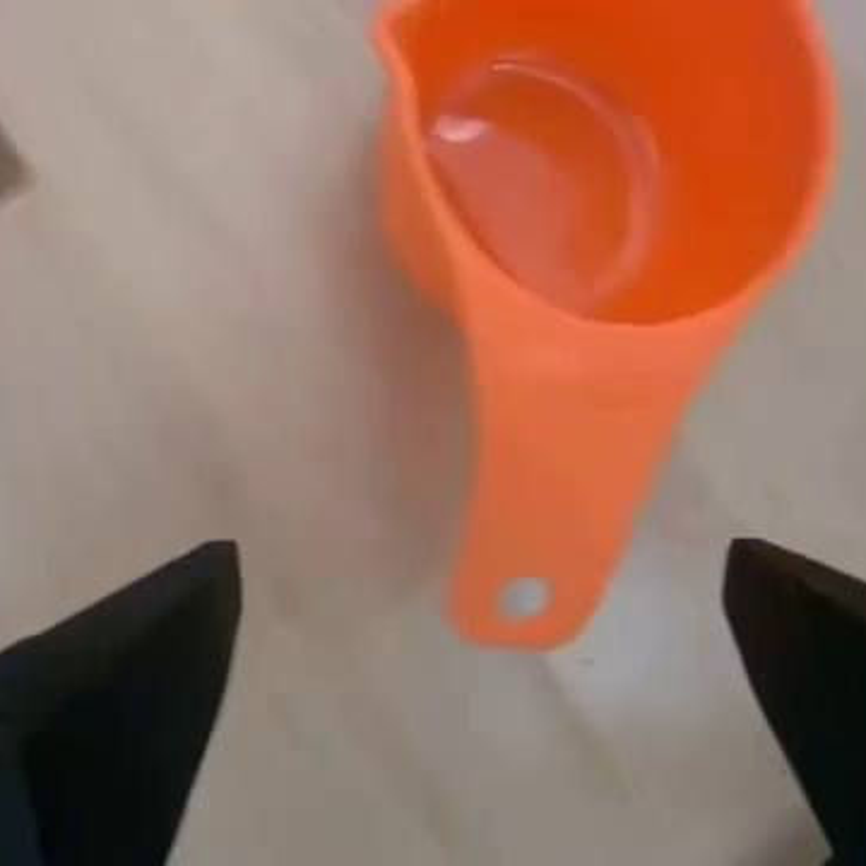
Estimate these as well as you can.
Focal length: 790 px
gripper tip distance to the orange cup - 51 millimeters
